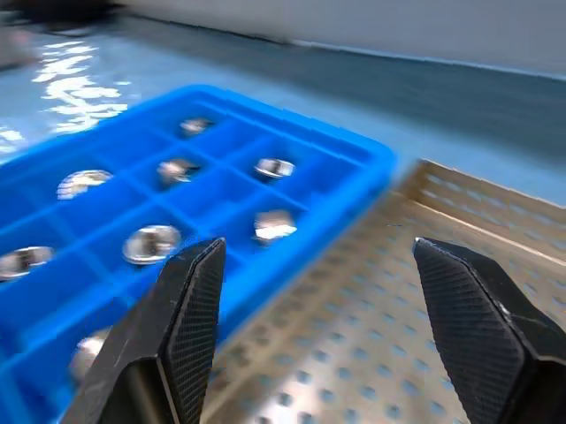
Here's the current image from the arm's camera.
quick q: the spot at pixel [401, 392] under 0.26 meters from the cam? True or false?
true
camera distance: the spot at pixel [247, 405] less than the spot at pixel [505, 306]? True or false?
false
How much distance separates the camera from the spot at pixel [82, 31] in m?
0.856
